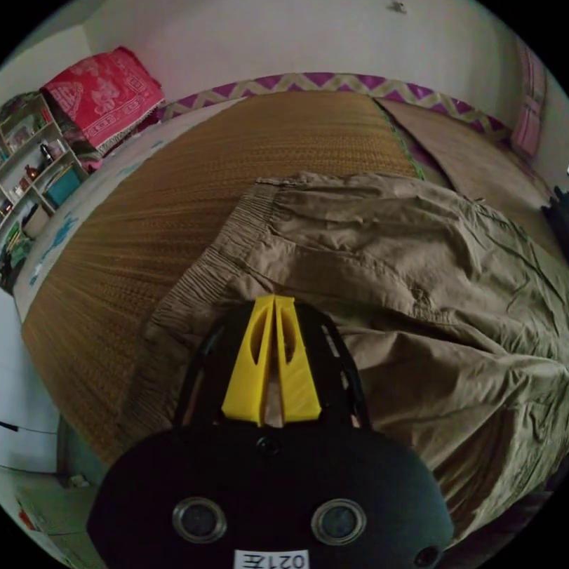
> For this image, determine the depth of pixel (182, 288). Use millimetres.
Somewhere near 262 millimetres.
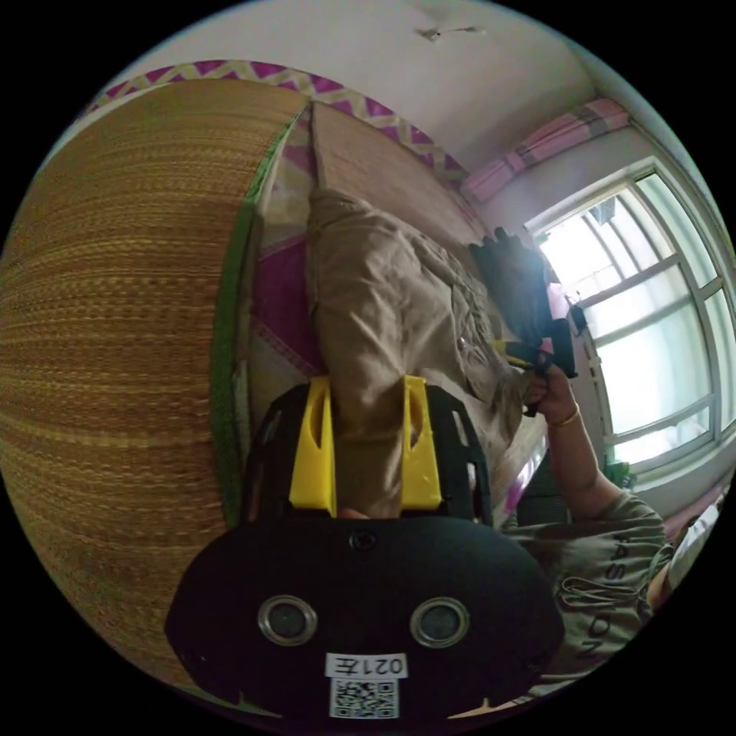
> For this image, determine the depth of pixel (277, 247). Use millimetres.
Somewhere near 230 millimetres.
